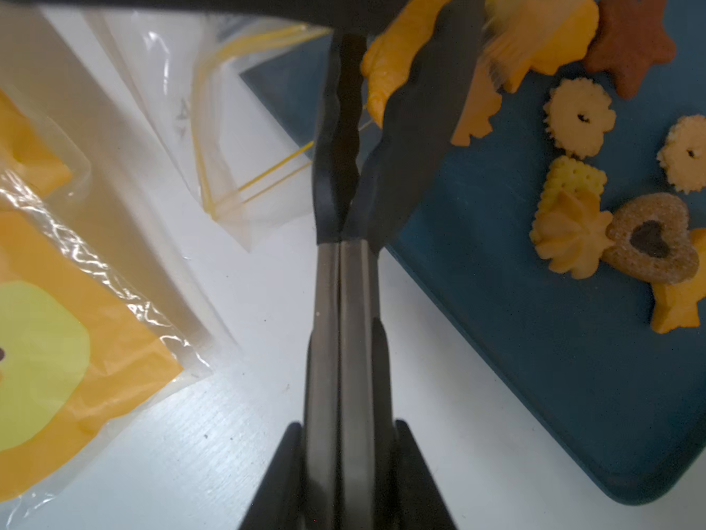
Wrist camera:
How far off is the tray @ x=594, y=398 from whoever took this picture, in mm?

235 millimeters.

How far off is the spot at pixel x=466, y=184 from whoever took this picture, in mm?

203 millimeters.

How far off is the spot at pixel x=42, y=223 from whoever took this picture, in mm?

137 millimeters.

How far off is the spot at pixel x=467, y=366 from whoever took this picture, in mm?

218 millimeters.

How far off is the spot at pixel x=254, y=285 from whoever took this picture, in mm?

188 millimeters.

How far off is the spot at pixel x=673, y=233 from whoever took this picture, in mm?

209 millimeters.

